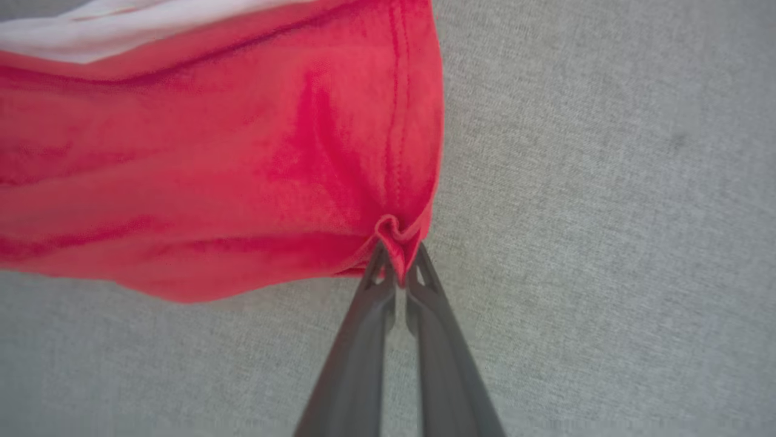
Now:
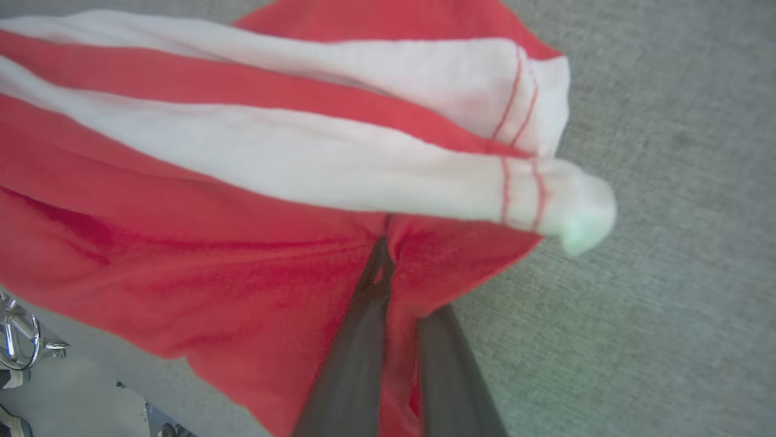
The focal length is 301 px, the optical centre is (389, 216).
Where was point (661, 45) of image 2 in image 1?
[462, 304]
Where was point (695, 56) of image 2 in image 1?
[481, 310]
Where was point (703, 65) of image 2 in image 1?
[485, 315]
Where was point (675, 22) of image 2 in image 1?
[469, 292]
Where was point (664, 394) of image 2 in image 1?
out of view
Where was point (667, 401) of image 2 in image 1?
out of view
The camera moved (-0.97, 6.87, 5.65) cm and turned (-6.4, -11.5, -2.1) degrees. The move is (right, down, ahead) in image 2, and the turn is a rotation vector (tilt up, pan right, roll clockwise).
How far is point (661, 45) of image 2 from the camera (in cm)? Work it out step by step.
Match in image 1: (462, 304)
Lens distortion: too large to triangulate
Depth by eye ~ 7.2 cm
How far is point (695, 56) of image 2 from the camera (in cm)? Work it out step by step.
Match in image 1: (481, 310)
Lens distortion: too large to triangulate
Depth by eye ~ 7.0 cm
